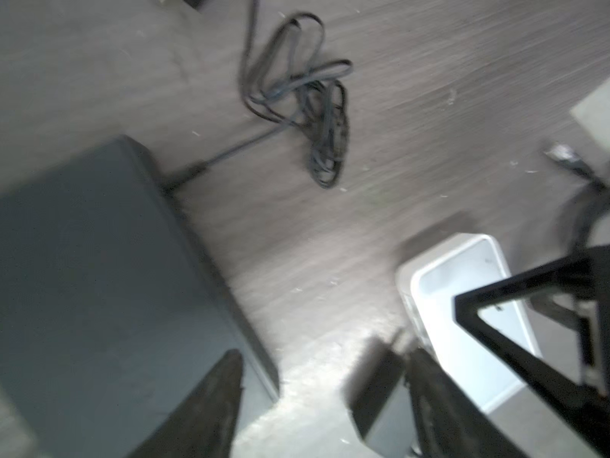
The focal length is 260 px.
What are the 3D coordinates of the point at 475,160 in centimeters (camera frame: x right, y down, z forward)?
(13.4, -5.0, 18.8)

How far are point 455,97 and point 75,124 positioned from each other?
0.254 metres

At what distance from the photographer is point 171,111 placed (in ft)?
0.535

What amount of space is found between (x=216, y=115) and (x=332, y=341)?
16.0 centimetres

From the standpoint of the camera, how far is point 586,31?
0.655 feet

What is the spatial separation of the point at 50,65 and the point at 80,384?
16.5 cm

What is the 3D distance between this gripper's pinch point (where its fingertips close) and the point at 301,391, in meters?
0.097

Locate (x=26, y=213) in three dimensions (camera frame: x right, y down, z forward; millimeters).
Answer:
(-134, -7, 133)

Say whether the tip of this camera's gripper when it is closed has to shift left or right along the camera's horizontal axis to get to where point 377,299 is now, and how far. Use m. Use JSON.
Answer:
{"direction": "right", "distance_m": 0.046}

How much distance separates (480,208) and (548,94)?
11.2 cm

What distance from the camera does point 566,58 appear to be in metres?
0.197

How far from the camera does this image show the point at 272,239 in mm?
172

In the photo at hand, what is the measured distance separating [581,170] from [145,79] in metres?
0.332

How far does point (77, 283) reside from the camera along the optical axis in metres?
0.137

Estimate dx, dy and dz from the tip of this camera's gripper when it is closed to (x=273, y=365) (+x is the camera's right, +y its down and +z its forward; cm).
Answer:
(-2.6, 3.3, 7.2)

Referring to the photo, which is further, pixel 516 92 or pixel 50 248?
pixel 516 92

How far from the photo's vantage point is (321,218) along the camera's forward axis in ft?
0.575

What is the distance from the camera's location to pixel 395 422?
0.159m

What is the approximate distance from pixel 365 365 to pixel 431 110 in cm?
18.1

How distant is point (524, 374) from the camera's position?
0.108 metres

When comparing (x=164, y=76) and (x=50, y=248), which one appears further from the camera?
(x=164, y=76)

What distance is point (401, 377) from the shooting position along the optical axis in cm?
16.3

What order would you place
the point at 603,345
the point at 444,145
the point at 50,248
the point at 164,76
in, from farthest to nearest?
the point at 444,145 > the point at 164,76 > the point at 50,248 > the point at 603,345

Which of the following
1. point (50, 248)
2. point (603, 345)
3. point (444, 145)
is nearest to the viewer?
point (603, 345)

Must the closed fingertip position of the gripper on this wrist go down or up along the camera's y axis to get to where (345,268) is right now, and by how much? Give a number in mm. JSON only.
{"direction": "up", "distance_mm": 22}

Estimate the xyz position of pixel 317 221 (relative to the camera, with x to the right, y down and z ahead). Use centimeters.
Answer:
(1.0, -0.5, 17.5)

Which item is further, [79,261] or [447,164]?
[447,164]
